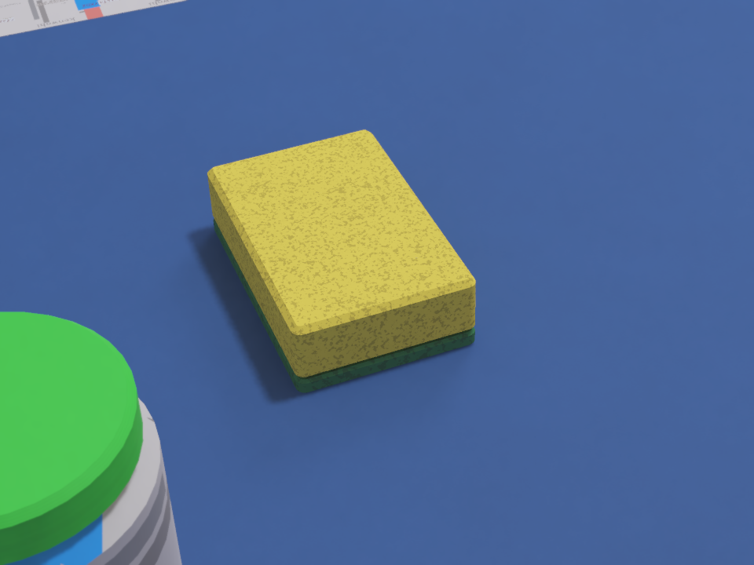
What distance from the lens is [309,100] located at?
2.046ft

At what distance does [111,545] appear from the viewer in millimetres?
333

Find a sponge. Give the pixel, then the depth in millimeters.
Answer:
(341, 260), 497 millimeters

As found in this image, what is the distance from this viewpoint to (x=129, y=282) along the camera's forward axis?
1.758 feet

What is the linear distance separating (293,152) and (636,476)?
0.580 ft

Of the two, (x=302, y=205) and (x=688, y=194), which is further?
(x=688, y=194)

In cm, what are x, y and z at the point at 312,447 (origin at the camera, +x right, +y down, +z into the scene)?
(-2.0, 5.2, 47.1)

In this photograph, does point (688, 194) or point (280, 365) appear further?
point (688, 194)

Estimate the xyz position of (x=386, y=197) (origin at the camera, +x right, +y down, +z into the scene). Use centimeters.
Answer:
(0.3, -3.0, 52.3)

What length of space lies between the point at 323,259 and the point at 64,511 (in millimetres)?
192

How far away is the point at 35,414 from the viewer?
1.107ft

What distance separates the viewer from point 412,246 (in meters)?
0.502

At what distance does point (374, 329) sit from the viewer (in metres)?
0.483

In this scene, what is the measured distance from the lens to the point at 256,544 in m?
0.442

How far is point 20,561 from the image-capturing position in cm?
32.4

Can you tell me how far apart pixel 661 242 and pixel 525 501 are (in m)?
0.136

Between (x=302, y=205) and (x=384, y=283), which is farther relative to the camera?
(x=302, y=205)

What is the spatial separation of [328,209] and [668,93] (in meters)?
0.178
